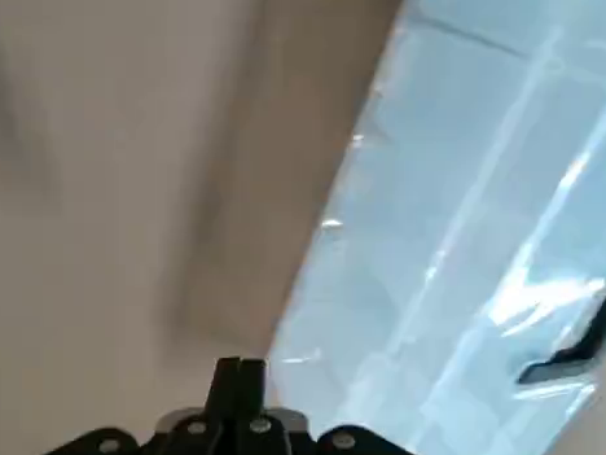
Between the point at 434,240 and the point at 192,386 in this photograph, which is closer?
the point at 434,240

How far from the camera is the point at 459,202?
184 millimetres

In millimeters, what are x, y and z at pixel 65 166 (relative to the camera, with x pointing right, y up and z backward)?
(-108, 28, -219)

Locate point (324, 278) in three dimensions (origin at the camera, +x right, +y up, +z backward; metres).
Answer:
(0.011, -0.027, -0.276)

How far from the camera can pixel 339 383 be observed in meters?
0.247

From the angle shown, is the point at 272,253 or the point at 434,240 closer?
the point at 434,240

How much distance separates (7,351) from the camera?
260 mm

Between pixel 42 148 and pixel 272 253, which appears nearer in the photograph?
pixel 42 148

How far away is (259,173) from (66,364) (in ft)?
0.509

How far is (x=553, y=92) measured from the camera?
16.2cm

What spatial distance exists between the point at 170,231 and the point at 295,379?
0.372ft

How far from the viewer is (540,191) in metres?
0.183

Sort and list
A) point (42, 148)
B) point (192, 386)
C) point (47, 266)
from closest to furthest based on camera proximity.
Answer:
point (42, 148) → point (47, 266) → point (192, 386)

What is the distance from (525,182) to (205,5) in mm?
143

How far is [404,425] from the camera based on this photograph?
0.790 feet

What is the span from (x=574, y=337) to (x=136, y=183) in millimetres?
213

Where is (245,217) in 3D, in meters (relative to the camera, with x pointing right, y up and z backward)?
(-0.031, 0.006, -0.268)

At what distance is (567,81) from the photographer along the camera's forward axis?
0.161 m

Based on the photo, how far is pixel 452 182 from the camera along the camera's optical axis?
18.9cm

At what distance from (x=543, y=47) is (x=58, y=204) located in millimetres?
206

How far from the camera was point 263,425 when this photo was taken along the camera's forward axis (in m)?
0.110

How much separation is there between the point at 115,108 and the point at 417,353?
6.57 inches

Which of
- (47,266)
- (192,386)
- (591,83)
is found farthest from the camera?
(192,386)
